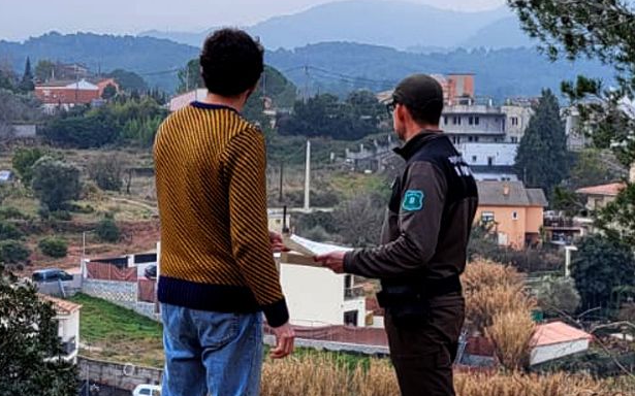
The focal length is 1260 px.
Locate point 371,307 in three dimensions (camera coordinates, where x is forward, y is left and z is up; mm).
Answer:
(37786, -1616, -3307)

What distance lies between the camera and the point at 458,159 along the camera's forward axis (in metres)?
3.71

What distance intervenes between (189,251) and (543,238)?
4990 cm

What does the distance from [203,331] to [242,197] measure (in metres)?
0.41

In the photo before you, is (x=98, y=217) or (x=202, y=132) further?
(x=98, y=217)

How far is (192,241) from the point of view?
11.7 ft

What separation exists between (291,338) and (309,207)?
53.3 meters

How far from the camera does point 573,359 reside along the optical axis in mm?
29354

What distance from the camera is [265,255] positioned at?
3510 millimetres

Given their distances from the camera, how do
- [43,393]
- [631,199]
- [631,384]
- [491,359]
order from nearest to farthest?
[43,393]
[631,384]
[631,199]
[491,359]

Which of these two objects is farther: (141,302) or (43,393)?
(141,302)

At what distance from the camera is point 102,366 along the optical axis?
97.4ft

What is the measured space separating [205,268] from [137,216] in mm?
53753

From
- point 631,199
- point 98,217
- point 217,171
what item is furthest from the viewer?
point 98,217

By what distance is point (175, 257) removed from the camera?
3614 millimetres

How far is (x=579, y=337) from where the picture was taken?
3085cm

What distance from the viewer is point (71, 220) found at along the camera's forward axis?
5416 cm

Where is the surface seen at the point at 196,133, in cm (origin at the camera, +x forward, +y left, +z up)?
(355, 34, 18)

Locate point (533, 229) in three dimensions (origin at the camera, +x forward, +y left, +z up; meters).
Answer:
(53.82, -9.21, -1.35)

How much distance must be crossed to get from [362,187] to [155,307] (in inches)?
1131

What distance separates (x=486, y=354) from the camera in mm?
31252

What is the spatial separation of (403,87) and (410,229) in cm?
46

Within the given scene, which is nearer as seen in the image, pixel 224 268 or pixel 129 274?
pixel 224 268
